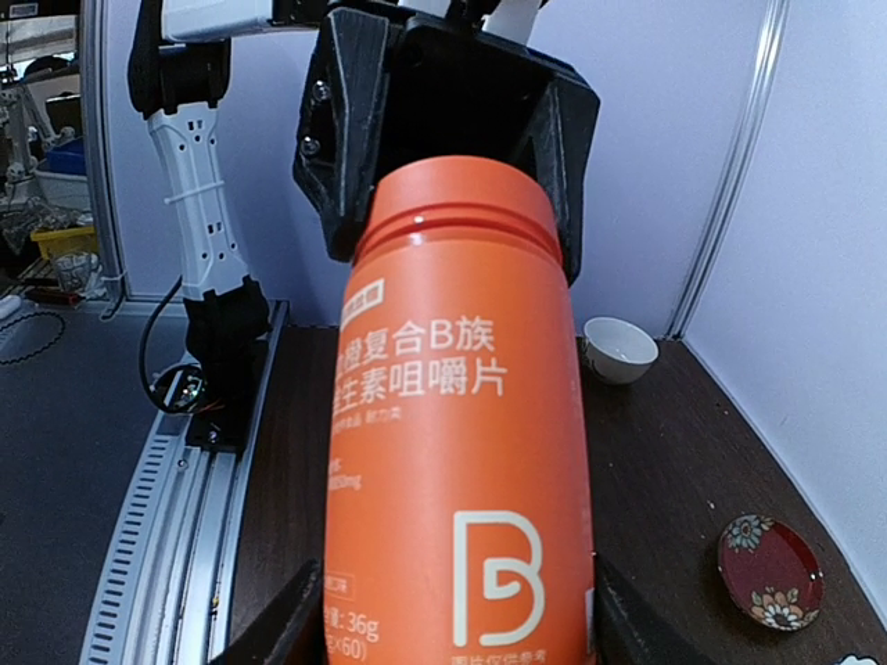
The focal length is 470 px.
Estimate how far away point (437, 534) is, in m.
0.064
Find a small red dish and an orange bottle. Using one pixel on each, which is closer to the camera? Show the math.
Small red dish: pixel (771, 574), depth ≈ 39.0 cm
Orange bottle: pixel (460, 502), depth ≈ 6.6 cm
Compare the depths: 6.6 < 39.0
Answer: orange bottle
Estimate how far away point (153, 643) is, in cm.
26.7
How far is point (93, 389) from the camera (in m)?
0.478
